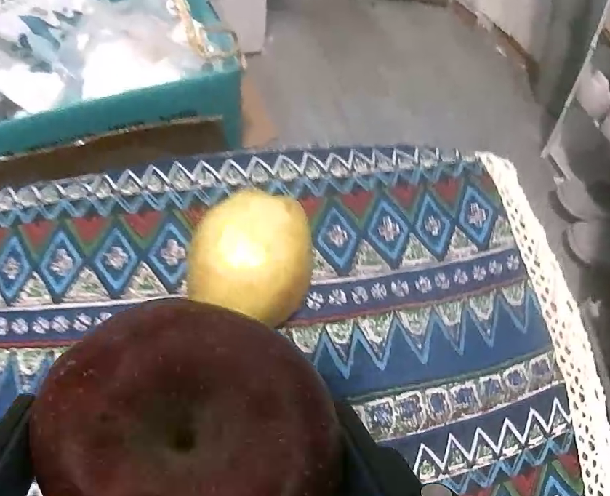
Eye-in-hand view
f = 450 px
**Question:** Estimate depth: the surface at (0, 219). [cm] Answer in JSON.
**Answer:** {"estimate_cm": 25.5}

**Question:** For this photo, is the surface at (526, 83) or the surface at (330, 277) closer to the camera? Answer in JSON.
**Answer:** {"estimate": "surface at (330, 277)"}

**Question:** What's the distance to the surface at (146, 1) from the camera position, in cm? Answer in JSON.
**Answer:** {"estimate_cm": 37.5}

